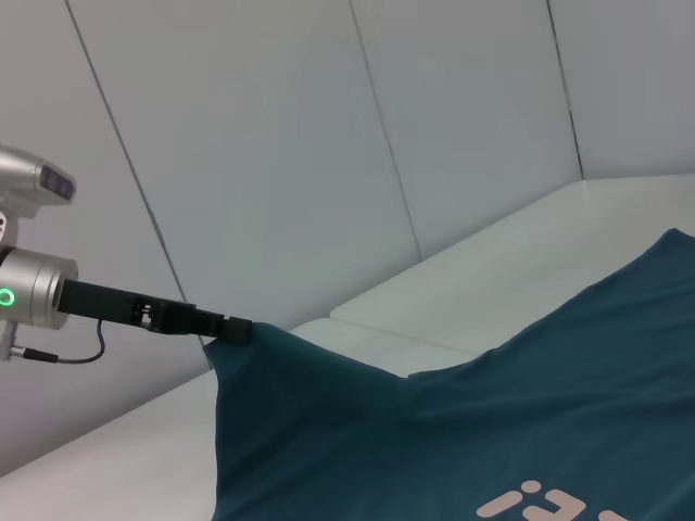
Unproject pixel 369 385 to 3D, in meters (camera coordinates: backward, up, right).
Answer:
(-0.602, -0.112, 0.015)

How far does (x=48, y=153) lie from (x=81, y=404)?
1.032 ft

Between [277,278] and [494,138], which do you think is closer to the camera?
[277,278]

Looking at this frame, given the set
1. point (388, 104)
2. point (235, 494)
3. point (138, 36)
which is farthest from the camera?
point (388, 104)

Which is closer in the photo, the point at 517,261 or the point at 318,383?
the point at 318,383

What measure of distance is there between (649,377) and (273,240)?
556 millimetres

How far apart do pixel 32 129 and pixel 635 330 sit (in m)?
0.701

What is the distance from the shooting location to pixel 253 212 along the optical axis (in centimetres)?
93.1

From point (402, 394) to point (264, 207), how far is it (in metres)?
0.423

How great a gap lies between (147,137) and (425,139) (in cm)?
43.7

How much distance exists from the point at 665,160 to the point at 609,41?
213 millimetres

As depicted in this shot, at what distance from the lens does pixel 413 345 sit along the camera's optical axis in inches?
30.27

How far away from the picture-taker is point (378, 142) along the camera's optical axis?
40.16 inches

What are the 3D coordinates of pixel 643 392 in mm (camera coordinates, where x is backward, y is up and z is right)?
(-526, -102, 229)

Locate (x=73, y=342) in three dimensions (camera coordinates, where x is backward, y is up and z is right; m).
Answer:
(-0.836, -0.100, -0.353)

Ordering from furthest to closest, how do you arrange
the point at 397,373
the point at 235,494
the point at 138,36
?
the point at 138,36 → the point at 397,373 → the point at 235,494

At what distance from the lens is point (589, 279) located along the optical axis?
30.96 inches

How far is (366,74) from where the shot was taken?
99.6cm

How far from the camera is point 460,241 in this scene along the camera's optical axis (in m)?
1.112

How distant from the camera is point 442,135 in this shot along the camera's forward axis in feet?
3.538

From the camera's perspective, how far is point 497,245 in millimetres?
1025

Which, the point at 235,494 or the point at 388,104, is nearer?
the point at 235,494

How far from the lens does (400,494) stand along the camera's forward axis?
49.3 centimetres
